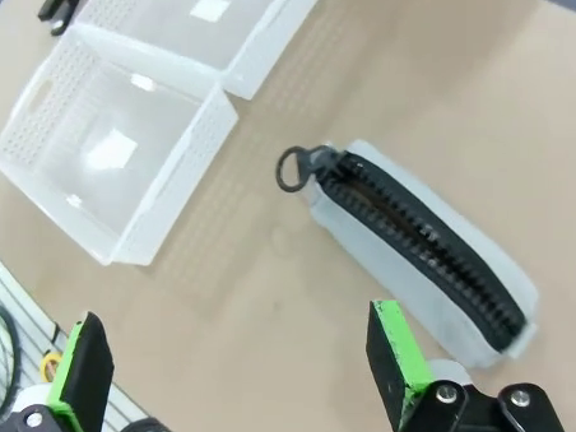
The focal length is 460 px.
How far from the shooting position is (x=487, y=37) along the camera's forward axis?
1.483ft

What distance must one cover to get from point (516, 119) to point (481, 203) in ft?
0.317

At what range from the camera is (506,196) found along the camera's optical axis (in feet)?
1.348

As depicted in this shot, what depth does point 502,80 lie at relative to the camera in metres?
0.437

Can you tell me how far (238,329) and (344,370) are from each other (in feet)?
0.380

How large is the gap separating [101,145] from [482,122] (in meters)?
0.454

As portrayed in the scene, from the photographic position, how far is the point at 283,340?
43.6 cm

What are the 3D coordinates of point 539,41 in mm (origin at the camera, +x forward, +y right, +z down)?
(428, 273, -187)

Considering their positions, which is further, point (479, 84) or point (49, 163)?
point (49, 163)

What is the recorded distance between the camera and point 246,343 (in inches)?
17.68

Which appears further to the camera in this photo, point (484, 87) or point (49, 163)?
point (49, 163)

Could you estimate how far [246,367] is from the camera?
44.1 centimetres

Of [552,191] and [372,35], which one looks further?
[372,35]

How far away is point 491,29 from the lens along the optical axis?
451 mm

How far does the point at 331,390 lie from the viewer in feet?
1.330

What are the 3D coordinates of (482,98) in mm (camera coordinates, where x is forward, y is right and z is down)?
(442, 201, -120)

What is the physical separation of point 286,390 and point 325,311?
0.278 ft
